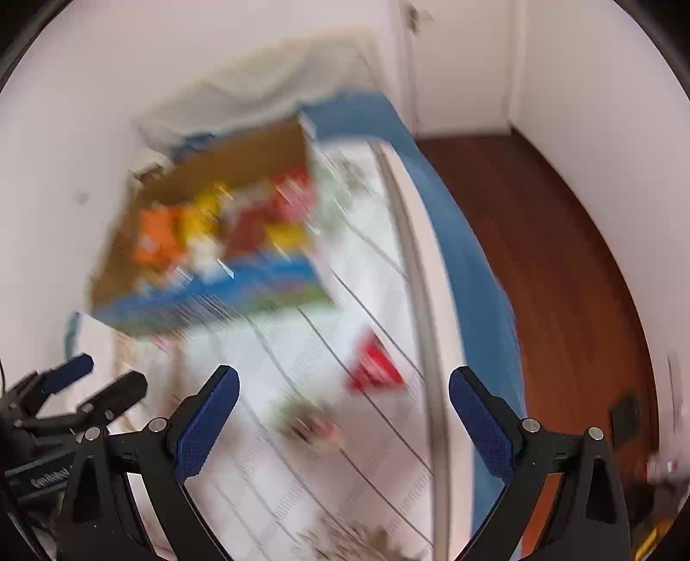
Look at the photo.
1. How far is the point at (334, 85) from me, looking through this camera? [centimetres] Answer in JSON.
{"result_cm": 107.9}
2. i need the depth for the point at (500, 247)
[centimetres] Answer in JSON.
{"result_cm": 102.0}
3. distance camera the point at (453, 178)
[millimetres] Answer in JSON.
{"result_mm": 1254}
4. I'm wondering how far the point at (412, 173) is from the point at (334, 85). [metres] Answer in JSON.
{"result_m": 1.150}
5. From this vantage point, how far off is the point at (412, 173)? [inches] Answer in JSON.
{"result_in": 13.8}
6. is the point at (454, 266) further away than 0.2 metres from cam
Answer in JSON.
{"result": true}
